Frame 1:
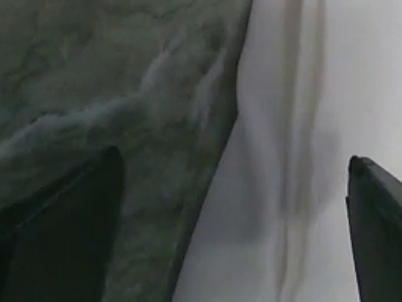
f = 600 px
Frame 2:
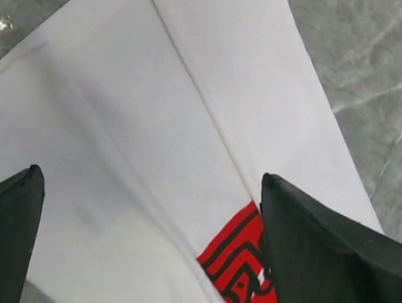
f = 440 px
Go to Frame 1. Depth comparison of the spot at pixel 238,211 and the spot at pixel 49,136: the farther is the spot at pixel 238,211.
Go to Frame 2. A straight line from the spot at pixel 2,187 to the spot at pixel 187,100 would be 213 mm long.
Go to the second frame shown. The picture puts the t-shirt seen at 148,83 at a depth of 305 mm.
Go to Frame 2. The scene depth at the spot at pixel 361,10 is 389 mm.
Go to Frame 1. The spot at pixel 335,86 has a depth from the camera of 171 mm.
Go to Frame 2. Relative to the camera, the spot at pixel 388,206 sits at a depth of 489 mm.
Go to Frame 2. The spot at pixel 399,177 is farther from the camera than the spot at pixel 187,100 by 160 mm.
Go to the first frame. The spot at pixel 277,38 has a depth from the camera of 160 mm.
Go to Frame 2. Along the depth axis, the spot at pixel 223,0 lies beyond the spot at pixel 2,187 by 195 mm.
